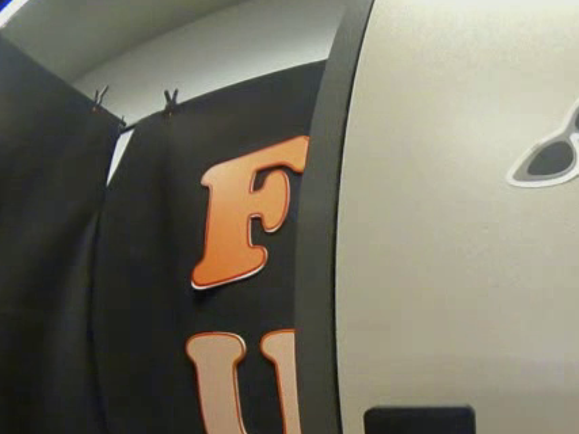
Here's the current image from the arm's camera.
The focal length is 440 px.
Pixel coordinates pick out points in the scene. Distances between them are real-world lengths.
Query: how far away is the spot at pixel x=242, y=111 from the spot at pixel x=243, y=183
Result: About 24.8 centimeters.
Query: From where this photo was taken, how far away is the spot at pixel x=242, y=111?
Result: About 106.0 centimeters.
Query: please estimate depth for the spot at pixel x=258, y=294
Result: About 79.2 centimeters.
Query: What's the length of the vector from the spot at pixel x=134, y=421 to the spot at pixel x=243, y=201?
Result: About 54.2 centimeters.
Query: Say the depth of the spot at pixel x=243, y=201.
Result: About 90.7 centimeters.
